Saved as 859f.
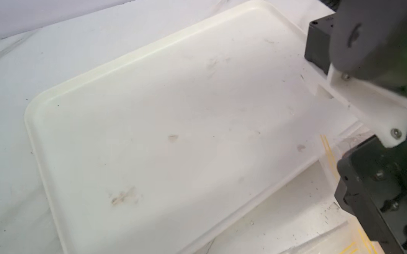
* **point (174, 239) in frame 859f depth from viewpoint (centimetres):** 25.7
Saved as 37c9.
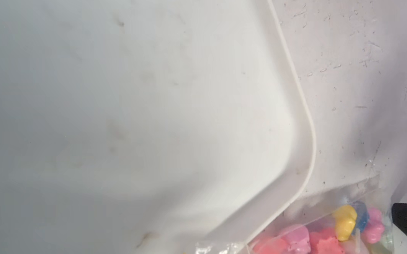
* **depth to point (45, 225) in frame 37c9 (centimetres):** 10.6
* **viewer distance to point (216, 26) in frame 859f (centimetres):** 42.1
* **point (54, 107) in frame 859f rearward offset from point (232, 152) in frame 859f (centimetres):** 7.0
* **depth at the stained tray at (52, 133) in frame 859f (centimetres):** 34.5
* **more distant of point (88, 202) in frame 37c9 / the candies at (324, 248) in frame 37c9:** candies at (324, 248) in frame 37c9
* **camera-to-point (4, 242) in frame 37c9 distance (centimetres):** 10.1
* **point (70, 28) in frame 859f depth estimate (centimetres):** 45.6
